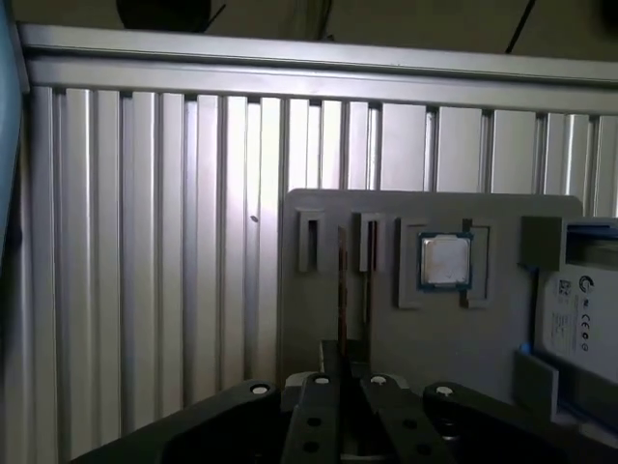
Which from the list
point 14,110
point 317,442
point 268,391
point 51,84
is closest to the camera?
point 317,442

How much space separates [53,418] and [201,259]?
0.457 ft

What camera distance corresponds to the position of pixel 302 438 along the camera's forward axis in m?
0.082

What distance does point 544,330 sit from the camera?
248 millimetres

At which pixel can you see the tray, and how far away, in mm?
(435,338), 256 mm

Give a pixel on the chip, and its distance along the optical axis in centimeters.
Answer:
[444, 262], 24.2 centimeters

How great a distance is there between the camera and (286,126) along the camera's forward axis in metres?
0.248

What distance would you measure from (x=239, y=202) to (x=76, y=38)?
14.0 centimetres

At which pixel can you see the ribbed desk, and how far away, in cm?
(146, 243), 24.2 cm

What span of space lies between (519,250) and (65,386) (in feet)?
1.027

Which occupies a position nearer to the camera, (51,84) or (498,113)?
(51,84)

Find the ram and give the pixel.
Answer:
(340, 291)

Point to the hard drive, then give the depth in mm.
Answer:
(579, 309), 220 mm

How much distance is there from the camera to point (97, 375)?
0.800ft

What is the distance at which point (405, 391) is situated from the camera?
0.357ft

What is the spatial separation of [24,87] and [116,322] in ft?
0.484

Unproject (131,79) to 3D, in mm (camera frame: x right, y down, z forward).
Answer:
(-111, -98, 237)

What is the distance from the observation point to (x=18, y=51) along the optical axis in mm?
213

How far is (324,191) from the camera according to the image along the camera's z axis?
0.800 feet

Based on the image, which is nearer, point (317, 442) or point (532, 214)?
point (317, 442)

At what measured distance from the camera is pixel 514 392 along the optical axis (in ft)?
0.859

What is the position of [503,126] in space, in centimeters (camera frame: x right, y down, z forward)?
(13.2, -7.5, 25.9)
